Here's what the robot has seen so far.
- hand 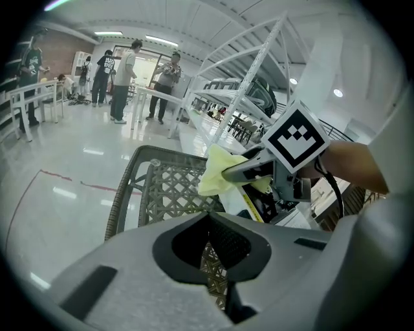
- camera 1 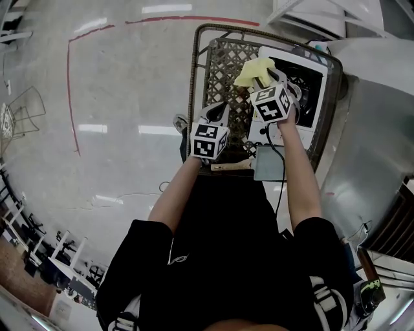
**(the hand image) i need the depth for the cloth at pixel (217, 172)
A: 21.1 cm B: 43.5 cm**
A

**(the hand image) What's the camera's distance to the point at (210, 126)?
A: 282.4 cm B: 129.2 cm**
B

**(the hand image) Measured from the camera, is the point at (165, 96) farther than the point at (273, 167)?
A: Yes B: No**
A

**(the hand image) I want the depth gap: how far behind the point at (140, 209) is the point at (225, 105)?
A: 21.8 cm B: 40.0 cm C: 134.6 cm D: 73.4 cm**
C

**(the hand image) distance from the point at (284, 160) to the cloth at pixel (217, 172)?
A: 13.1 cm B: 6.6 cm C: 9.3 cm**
A

